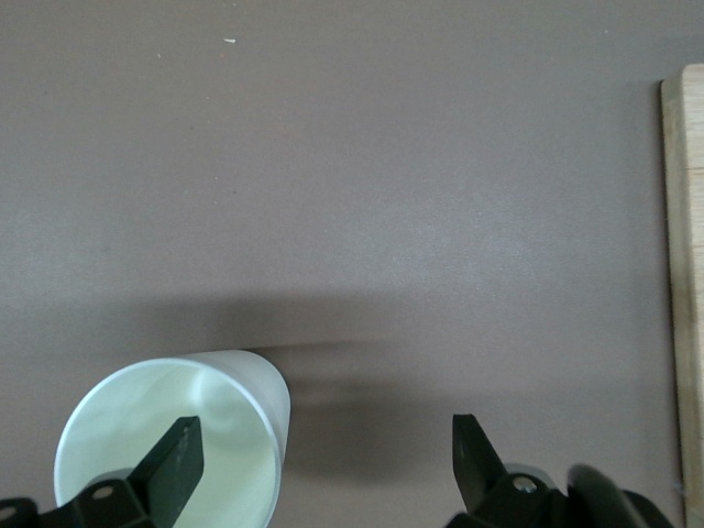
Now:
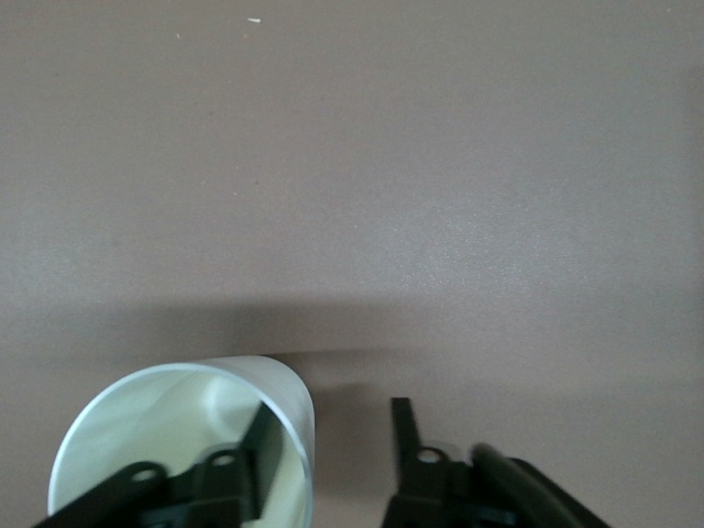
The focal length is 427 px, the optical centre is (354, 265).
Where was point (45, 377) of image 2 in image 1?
[43, 373]
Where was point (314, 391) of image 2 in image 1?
[290, 382]
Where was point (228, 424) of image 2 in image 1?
[212, 412]
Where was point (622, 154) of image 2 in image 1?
[565, 162]
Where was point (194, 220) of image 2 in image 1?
[177, 227]
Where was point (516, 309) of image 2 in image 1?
[471, 304]
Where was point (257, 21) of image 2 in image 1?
[233, 41]
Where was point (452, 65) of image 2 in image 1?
[412, 82]
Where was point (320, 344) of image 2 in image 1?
[295, 339]
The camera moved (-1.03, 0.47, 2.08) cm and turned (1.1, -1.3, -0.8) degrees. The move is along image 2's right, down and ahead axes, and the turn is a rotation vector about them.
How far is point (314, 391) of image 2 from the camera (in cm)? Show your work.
In image 1: (290, 382)
Lens distortion: small
Without the rotation = (290, 382) rotated by (-1.1, 1.3, 0.8) degrees = (298, 390)
Disparity in x = 298 − 314 = -16 px
Pixels from centre = 298 − 354 = -56 px
Depth = (focal length × move right − pixels from centre × move ahead) ÷ disparity = (427 × (-1.03) − (-56) × 2.08) ÷ (-16) = (-439.81 − (-116.48)) ÷ (-16) = -323.33 ÷ (-16) = 20.2 cm
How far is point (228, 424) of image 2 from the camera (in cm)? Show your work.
In image 1: (212, 412)
Lens distortion: small
Without the rotation = (212, 412) rotated by (-1.1, 1.3, 0.8) degrees = (220, 418)
Disparity in x = 220 − 228 = -8 px, too small to triangulate
Depth ≈ 19.9 cm
